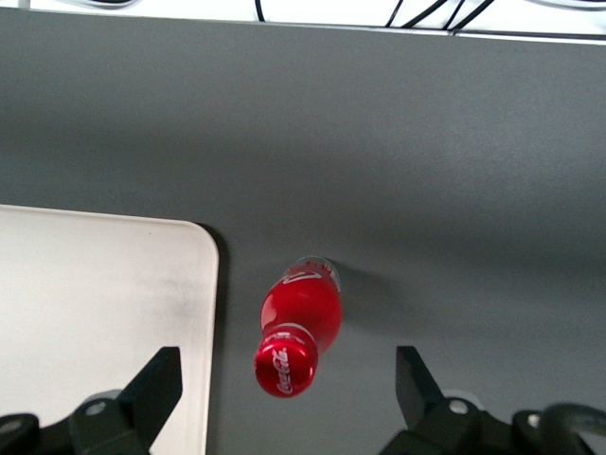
Locate the tray and estimate the distance from the camera (centimeters). Answer "NOT_FOUND" if you can't see it. -> (95,313), 35.2 centimetres
Tell me the distance between the camera and the spot at (210,168). (in centimeters) Leave out the unit. -> 33.9
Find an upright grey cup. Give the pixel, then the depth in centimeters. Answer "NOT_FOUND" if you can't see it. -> NOT_FOUND
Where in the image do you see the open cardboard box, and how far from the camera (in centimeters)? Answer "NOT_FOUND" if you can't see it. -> NOT_FOUND
how far apart the spot at (235,373) and the spot at (592,292)
(in centimeters) Leave out the unit. -> 33.6
